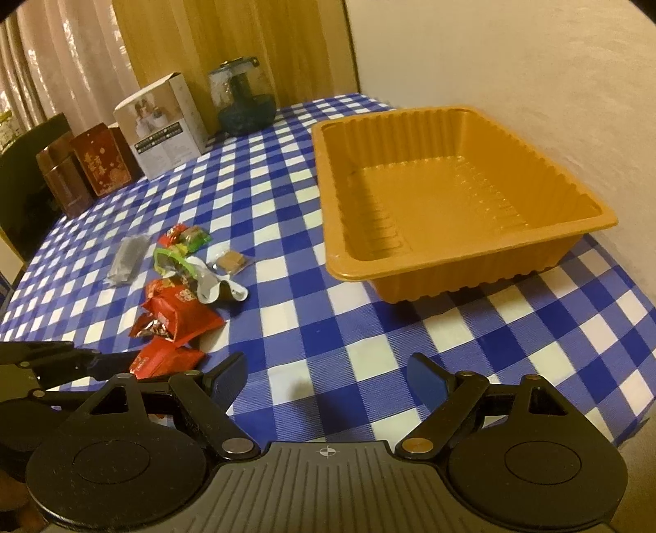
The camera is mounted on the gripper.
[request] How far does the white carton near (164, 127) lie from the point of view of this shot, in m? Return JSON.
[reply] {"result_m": 0.481}
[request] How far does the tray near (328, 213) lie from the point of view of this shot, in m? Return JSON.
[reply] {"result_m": 0.200}
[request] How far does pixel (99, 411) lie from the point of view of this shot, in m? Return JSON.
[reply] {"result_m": 0.060}
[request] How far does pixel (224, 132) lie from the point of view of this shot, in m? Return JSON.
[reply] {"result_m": 0.633}
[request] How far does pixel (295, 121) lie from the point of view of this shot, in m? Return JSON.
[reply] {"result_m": 0.568}
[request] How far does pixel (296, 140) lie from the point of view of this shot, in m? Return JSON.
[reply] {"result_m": 0.490}
